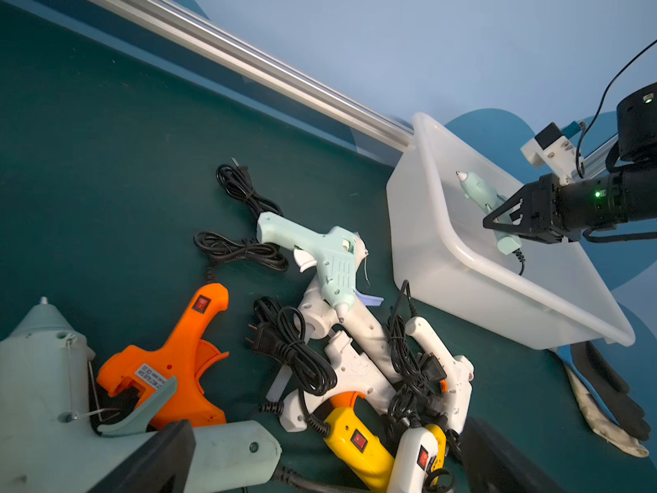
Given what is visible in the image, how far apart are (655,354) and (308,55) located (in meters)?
0.777

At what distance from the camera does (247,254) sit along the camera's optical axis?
28.1cm

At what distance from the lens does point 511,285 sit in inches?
11.75

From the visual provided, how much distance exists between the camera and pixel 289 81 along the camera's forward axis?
0.403 metres

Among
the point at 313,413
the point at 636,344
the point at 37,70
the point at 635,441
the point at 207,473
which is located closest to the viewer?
the point at 207,473

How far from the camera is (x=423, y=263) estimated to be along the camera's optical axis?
0.328m

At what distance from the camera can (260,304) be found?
0.251m

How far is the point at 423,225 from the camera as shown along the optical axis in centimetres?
33.4

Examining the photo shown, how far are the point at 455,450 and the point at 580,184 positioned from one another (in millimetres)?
313

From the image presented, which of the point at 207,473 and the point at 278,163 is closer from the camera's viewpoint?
the point at 207,473

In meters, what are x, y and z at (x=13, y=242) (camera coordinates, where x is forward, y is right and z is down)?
(0.209, -0.236, -0.003)

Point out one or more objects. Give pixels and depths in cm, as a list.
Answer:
- big mint gun [35, 384]: 14.7 cm
- glove [607, 397]: 44.5 cm

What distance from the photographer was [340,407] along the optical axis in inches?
8.87

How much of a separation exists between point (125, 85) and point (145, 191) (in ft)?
0.516

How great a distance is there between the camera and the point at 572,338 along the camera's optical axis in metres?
0.401

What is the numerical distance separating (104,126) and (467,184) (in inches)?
18.47

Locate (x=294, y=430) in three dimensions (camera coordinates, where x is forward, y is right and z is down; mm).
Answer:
(214, -27, 138)

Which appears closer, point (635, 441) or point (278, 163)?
point (278, 163)
